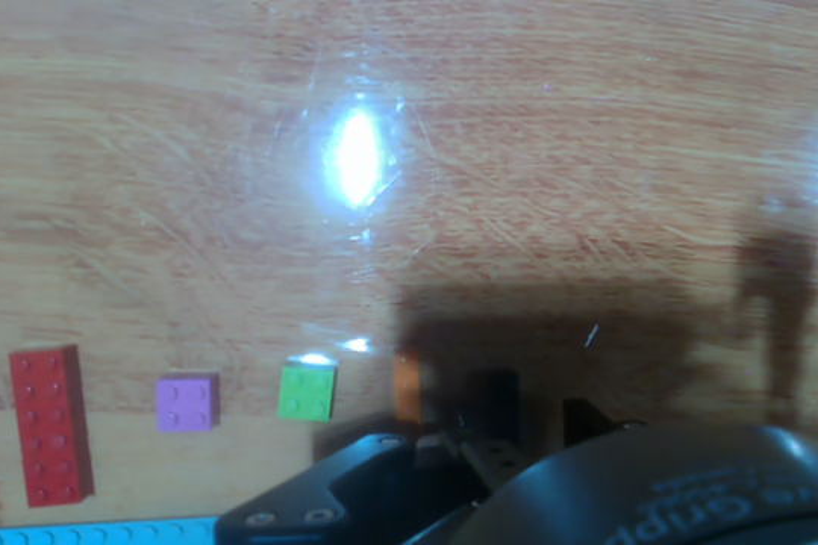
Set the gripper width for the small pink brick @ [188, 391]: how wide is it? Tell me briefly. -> Somewhere near 1.8 centimetres.
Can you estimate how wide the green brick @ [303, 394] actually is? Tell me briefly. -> About 1.6 centimetres.
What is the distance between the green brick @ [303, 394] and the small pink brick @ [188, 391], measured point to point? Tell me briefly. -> Straight line: 3.5 centimetres.
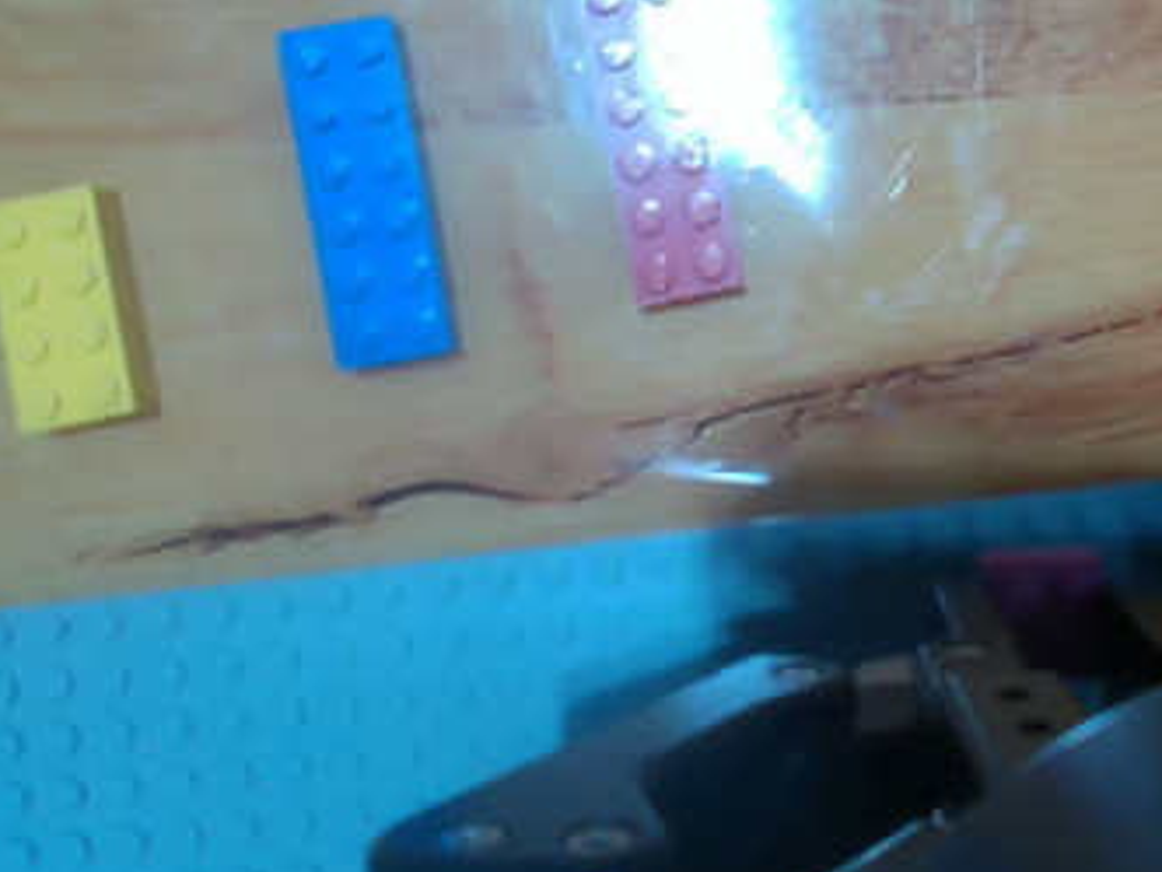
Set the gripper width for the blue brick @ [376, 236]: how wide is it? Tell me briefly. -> Somewhere near 1.6 centimetres.
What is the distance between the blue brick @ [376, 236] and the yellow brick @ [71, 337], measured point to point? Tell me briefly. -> Straight line: 4.4 centimetres.
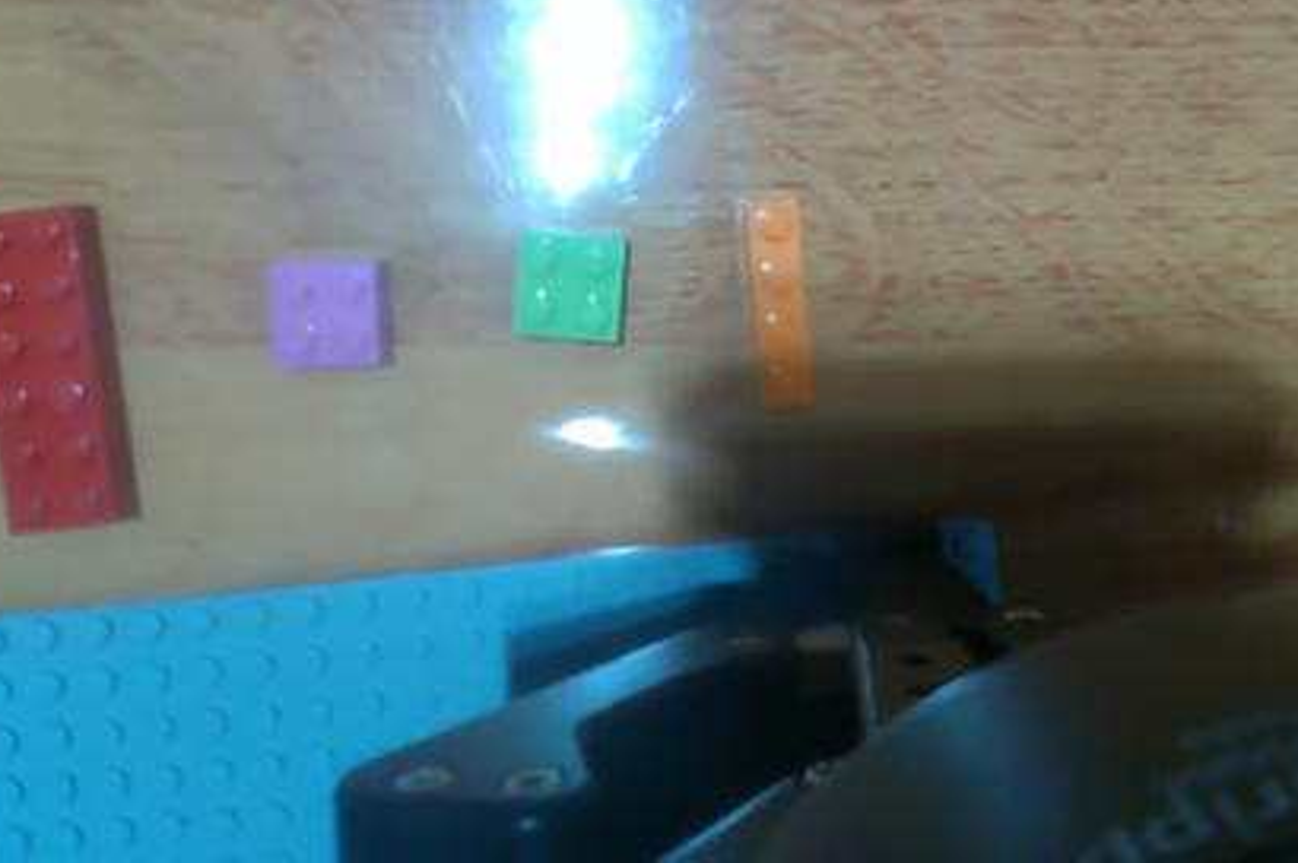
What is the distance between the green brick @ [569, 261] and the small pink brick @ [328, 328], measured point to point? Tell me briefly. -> Straight line: 3.7 centimetres.
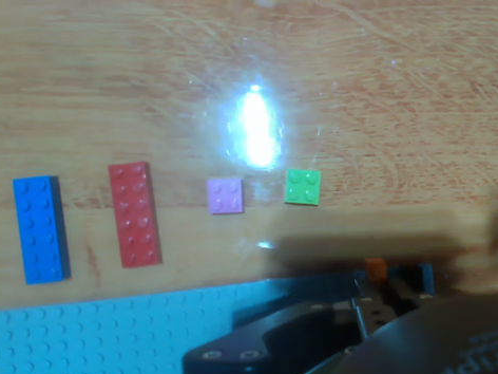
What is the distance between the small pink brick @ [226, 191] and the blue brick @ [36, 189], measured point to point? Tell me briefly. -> Straight line: 8.4 centimetres.
